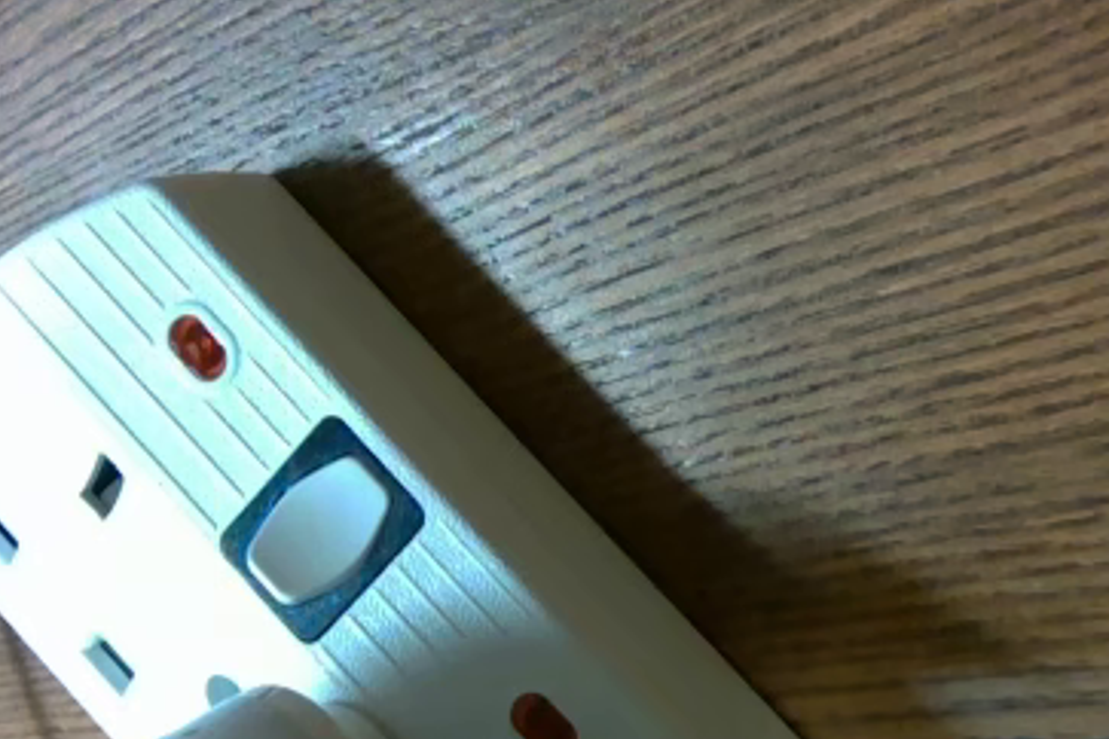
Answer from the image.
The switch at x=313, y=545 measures 11 millimeters across.
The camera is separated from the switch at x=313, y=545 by 107 millimeters.
